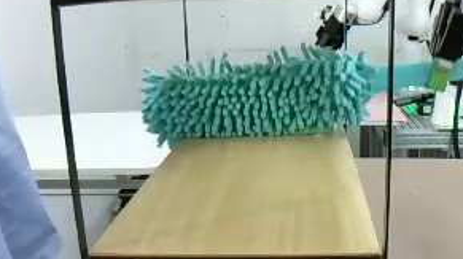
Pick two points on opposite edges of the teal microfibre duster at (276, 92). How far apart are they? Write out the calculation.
Real size ≈ 27.1 cm
Endpoints: (144, 101), (371, 86)
Apparent size = √((371 - 144)² + (101 - 86)²) = 227 px
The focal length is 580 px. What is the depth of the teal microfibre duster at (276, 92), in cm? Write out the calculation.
Distance = focal length × real size / apparent size = 580 × 27.1 / 227 = 69.2 cm
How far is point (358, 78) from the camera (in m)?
0.653
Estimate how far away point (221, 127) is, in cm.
68.0
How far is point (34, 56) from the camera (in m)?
2.099
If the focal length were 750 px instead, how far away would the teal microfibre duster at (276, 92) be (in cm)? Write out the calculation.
Distance = focal length × real size / apparent size = 750 × 27.1 / 227 = 89.5 cm
